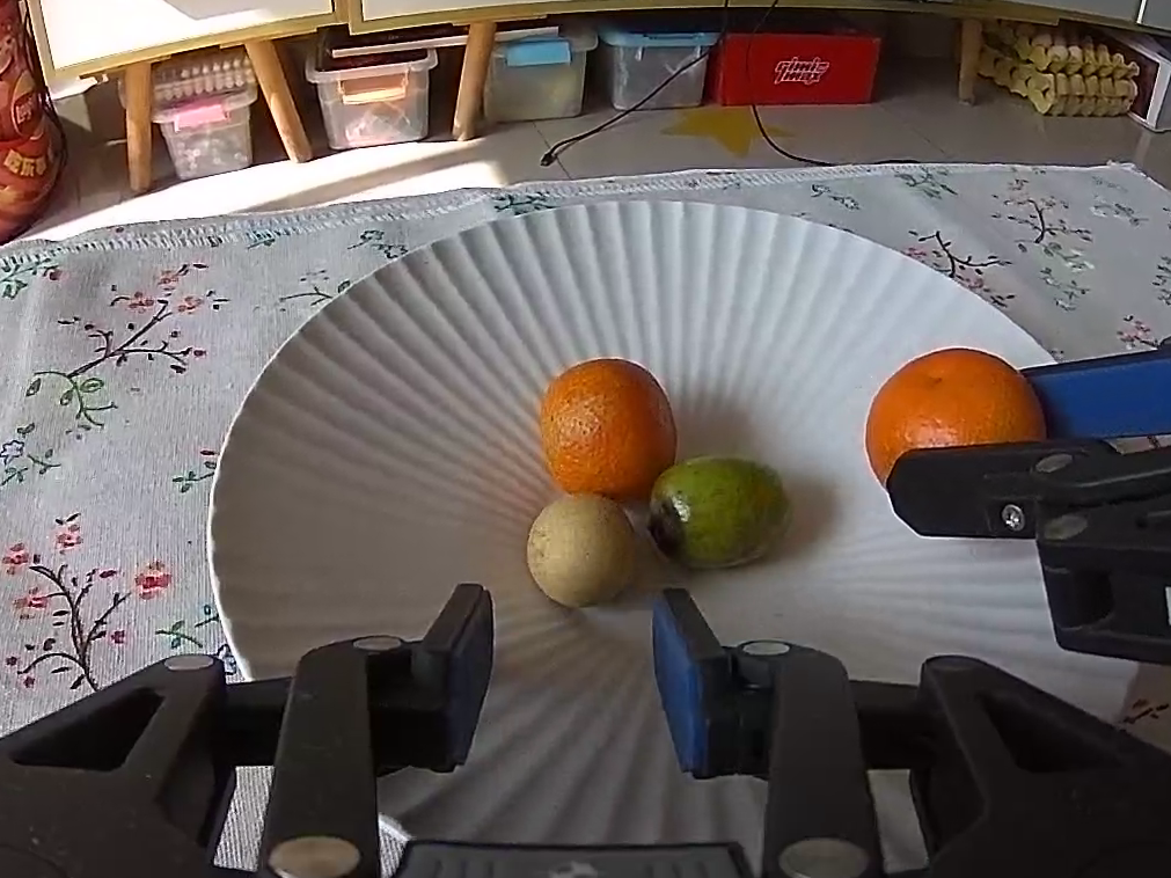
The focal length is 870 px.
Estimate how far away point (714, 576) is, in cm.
20.4
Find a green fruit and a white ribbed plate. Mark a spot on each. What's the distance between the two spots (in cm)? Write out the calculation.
Green fruit: at (716, 514), depth ≈ 19.1 cm
White ribbed plate: at (381, 473), depth ≈ 20.3 cm
Gap across the image ≈ 7.8 cm
Depth gap = 20.3 - 19.1 = 1.2 cm
Straight-line distance = sqrt(gap across the image^2 + depth gap^2) = sqrt(7.8^2 + 1.2^2) = 7.9 cm
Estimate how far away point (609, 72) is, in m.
1.20
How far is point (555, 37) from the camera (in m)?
1.11
